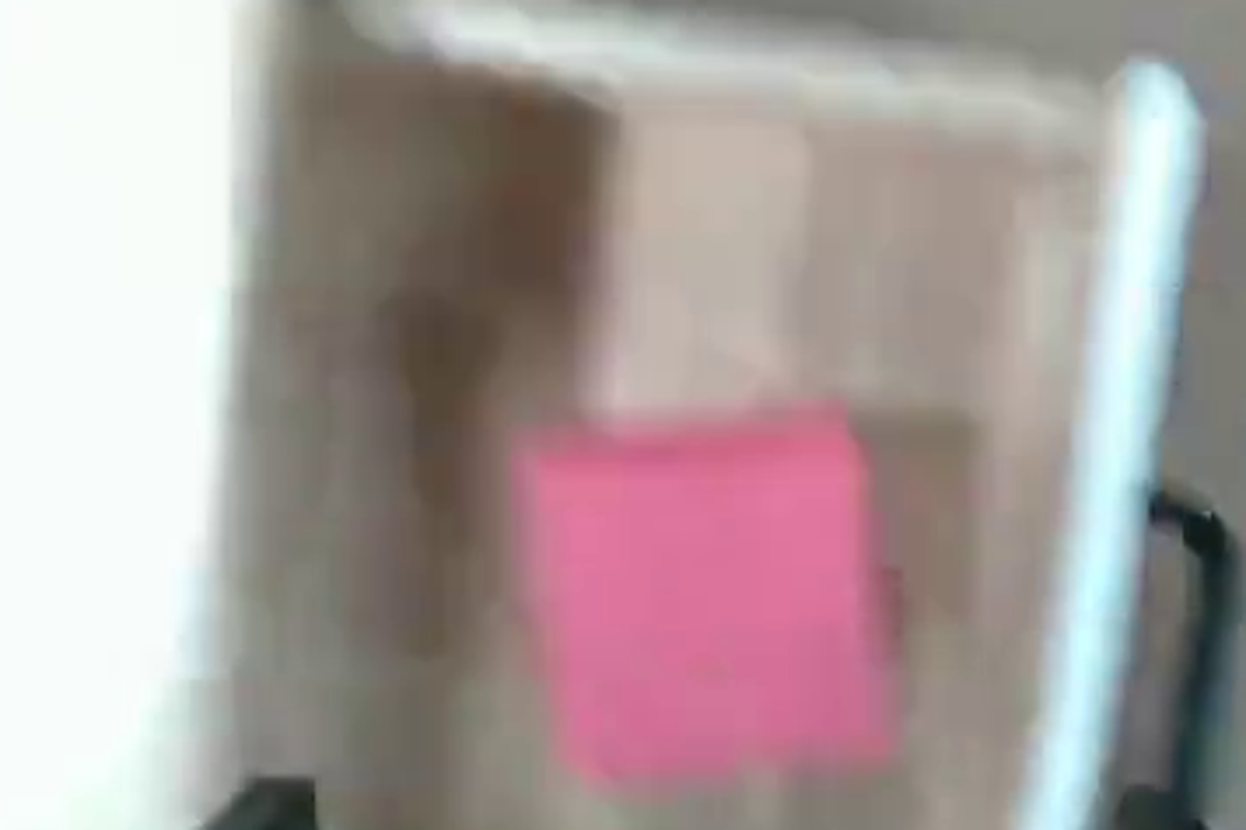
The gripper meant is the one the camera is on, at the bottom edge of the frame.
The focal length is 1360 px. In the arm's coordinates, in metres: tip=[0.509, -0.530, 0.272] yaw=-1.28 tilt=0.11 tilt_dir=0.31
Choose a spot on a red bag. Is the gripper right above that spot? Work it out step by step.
Red bag: at (715, 590)
Where the gripper would land: (765, 611)
Offset right in the picture: about -0.009 m
Offset up in the picture: about 0.005 m
Picture right, in the arm's axes = (cos(yaw), sin(yaw)) = (cos(-1.28), sin(-1.28)) = (0.287, -0.958)
Picture up, in the arm's axes = (-sin(yaw), cos(yaw)) = (0.958, 0.287)
Move = offset right * picture right + offset up * picture up = -0.009 * (0.287, -0.958) + 0.005 * (0.958, 0.287) = (0.002, 0.010) m
Goal = tip + move = (0.509, -0.530) + (0.002, 0.010) = (0.511, -0.520) m
Distance to move = sqrt(0.002^2 + 0.010^2) = 0.010 m
Lined up (within 0.02 m)? 0.010 < 0.02, so yes
